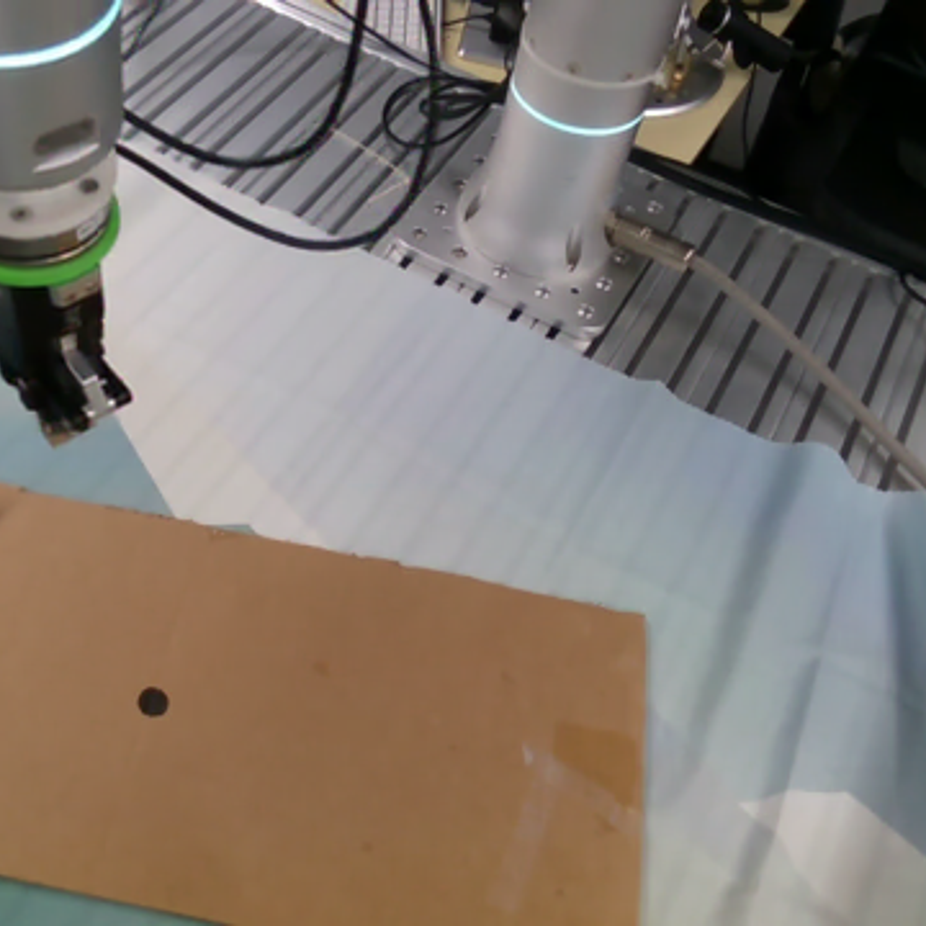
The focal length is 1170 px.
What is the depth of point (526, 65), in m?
1.013
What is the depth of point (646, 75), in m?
0.990
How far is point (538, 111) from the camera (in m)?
1.022
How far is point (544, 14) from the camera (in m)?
0.969
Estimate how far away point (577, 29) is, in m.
0.950
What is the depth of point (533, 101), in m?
1.021
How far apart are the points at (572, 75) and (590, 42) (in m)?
0.034
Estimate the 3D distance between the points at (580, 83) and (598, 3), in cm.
7.1
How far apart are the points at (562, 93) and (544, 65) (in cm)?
2.8
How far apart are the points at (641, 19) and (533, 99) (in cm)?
11.9
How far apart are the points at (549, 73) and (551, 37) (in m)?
0.031
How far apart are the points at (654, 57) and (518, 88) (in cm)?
12.2
